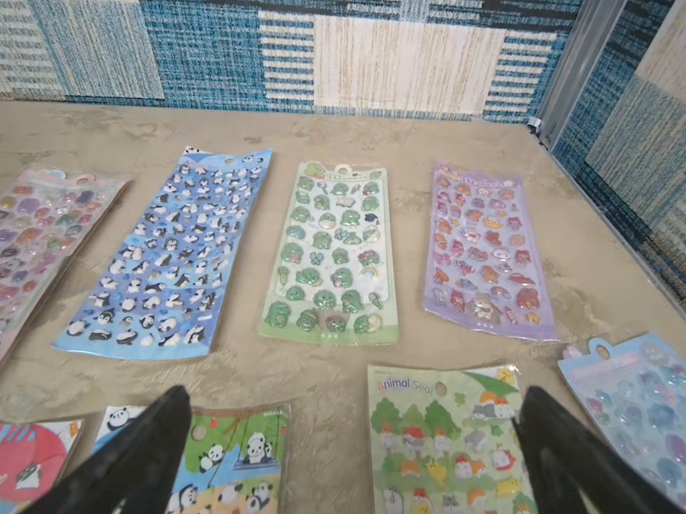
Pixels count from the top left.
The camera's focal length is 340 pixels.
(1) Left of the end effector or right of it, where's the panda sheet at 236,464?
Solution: left
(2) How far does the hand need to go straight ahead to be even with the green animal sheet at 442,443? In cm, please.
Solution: 5.7
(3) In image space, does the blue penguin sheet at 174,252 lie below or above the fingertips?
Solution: above
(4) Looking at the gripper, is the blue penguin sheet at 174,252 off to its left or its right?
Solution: left
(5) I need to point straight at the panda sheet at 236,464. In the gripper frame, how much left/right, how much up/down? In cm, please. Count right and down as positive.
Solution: (-6.4, 9.8)
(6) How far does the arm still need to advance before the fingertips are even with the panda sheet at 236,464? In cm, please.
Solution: 4.2
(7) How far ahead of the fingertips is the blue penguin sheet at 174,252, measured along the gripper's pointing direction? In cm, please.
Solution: 17.2
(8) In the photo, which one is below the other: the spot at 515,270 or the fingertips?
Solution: the fingertips
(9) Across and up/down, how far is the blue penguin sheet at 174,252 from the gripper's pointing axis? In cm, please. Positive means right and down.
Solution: (-15.1, 5.6)
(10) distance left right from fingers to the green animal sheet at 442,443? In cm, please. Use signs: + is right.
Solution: 4.9
